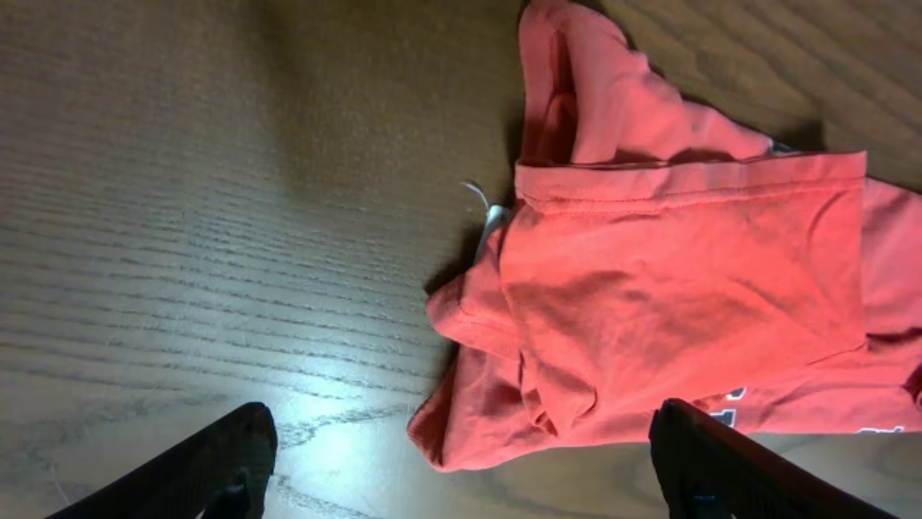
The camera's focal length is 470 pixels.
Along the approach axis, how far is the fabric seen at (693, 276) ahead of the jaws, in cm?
About 13.5 centimeters
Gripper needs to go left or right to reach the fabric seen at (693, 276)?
Right
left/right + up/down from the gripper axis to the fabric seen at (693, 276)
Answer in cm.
11.4 centimeters right, then 3.7 centimeters down
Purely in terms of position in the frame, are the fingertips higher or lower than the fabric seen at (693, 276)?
Lower
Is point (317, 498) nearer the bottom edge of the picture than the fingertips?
Yes
